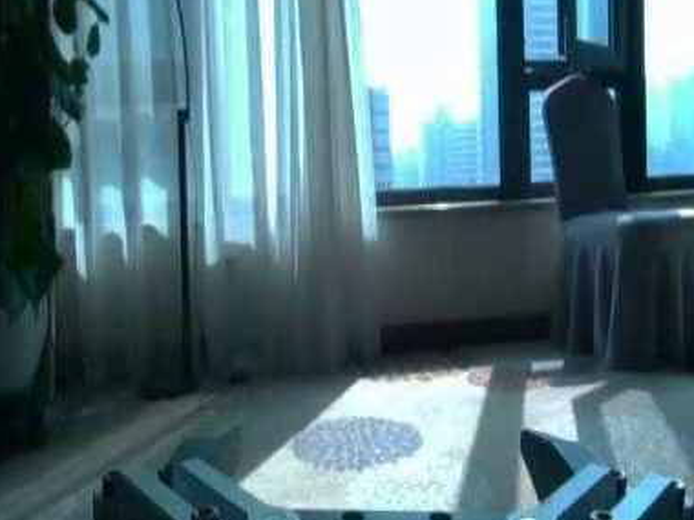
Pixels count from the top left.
The depth offset of the spot at (307, 88) relative to the spot at (693, 469) is 1.0 m.
Straight-line distance, the spot at (307, 88) to the spot at (442, 471): 1.3 m.
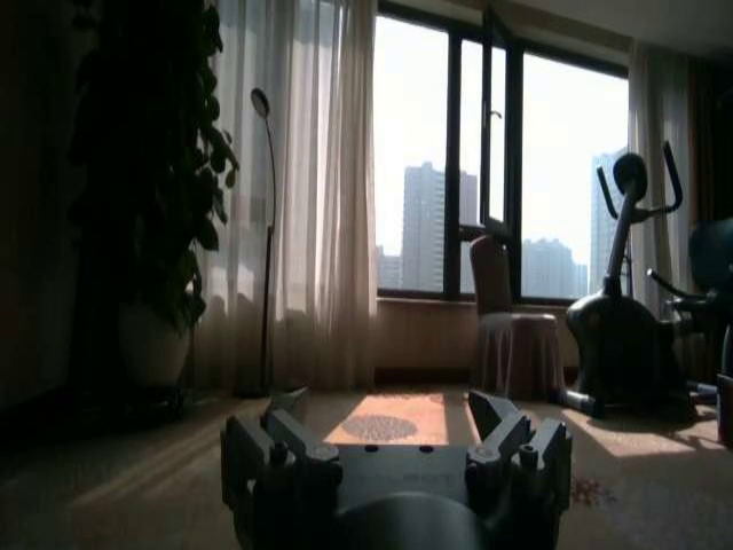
The depth offset of the spot at (283, 244) relative to the spot at (698, 440) is 0.7 m.
Straight-line distance, the spot at (531, 307) to the spot at (244, 183): 2.4 m.
